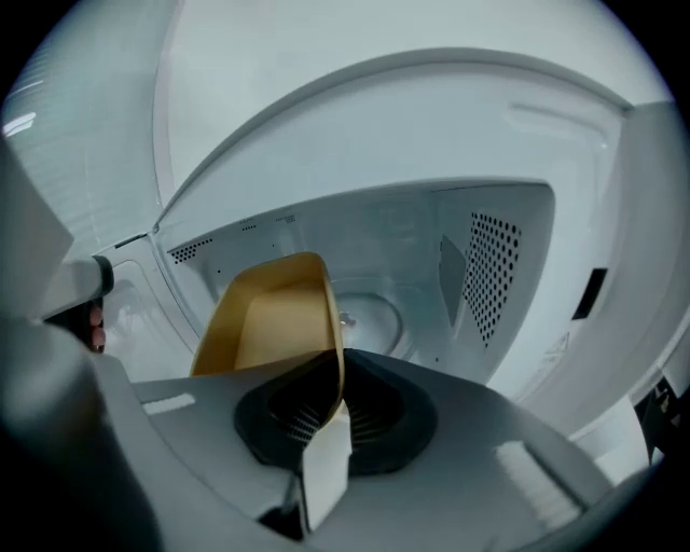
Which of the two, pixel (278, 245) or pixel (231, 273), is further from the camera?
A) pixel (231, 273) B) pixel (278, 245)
B) pixel (278, 245)

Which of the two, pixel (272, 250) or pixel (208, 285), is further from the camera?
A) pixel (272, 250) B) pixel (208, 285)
A) pixel (272, 250)

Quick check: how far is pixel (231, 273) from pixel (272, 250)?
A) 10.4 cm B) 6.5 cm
A) 10.4 cm

